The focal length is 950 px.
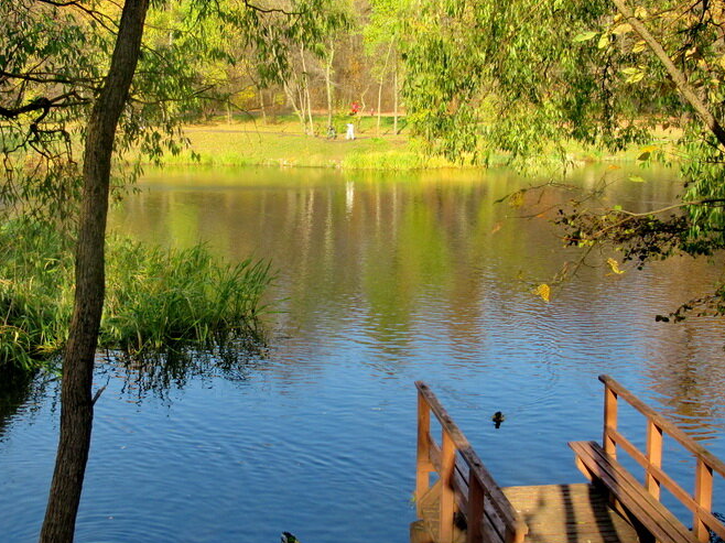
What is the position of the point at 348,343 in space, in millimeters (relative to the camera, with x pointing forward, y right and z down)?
(15662, -230, 1162)

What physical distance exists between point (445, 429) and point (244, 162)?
36553 millimetres

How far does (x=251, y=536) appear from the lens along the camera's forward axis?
9229 millimetres

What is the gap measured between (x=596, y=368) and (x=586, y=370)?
0.17 metres

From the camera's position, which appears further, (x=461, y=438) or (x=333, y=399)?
(x=333, y=399)

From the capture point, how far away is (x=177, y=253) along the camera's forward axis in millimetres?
17932

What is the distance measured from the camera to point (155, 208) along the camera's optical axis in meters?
29.3

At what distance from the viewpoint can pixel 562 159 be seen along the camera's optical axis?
29.0 ft

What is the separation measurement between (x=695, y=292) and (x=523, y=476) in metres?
9.69

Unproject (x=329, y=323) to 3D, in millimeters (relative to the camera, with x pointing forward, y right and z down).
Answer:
(16845, -576, 904)

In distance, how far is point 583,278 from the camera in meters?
20.4

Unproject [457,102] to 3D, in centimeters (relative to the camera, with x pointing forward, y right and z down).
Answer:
(907, 91, -161)

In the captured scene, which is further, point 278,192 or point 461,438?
point 278,192

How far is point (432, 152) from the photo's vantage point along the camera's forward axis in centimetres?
982

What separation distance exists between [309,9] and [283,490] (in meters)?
5.02

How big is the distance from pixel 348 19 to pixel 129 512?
554cm

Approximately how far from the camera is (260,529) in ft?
30.8

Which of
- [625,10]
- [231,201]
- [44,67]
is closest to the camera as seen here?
[625,10]

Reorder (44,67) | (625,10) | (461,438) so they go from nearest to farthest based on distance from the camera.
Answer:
1. (625,10)
2. (461,438)
3. (44,67)

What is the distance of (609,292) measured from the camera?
63.2 ft

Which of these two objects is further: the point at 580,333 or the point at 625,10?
the point at 580,333

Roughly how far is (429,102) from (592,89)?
1.55 m

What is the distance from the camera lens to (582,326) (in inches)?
663
